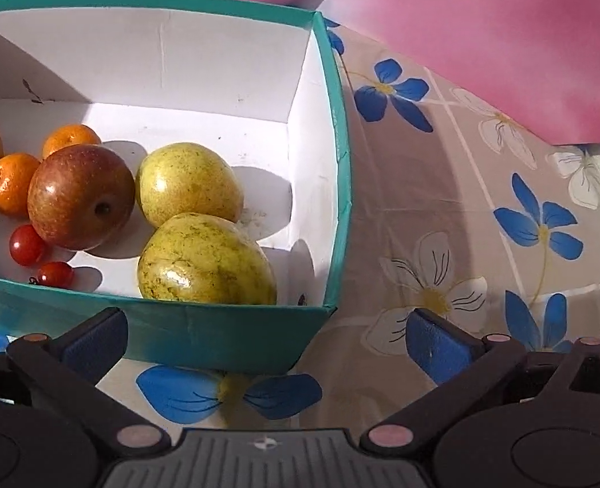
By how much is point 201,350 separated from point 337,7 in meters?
0.39

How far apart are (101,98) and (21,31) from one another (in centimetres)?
9.0

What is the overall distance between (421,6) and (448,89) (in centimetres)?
9.2

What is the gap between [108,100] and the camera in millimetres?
309

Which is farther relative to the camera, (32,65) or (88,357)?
(32,65)

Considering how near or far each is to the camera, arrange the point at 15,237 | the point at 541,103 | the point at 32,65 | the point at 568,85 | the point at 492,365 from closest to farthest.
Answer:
the point at 492,365
the point at 15,237
the point at 32,65
the point at 568,85
the point at 541,103

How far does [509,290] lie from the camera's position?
30.4cm

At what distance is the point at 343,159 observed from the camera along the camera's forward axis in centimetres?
19.5

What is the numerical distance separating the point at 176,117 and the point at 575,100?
0.39m

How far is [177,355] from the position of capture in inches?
8.09

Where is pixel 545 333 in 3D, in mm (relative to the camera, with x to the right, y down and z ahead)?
(193, 73, 291)

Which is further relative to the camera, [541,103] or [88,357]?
[541,103]

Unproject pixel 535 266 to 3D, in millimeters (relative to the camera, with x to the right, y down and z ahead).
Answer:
(198, 22, 321)

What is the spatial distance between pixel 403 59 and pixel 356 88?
0.295 ft

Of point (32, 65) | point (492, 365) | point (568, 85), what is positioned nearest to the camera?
point (492, 365)

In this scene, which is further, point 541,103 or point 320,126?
point 541,103

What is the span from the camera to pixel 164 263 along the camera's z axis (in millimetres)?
167

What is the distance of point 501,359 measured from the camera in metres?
0.08

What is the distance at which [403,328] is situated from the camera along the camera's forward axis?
0.892 feet

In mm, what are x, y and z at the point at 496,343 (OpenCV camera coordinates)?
(45, 23, 89)

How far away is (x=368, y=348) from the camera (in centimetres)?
26.1

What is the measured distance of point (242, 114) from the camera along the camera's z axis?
32.8 centimetres

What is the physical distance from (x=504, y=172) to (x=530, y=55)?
12.7 centimetres
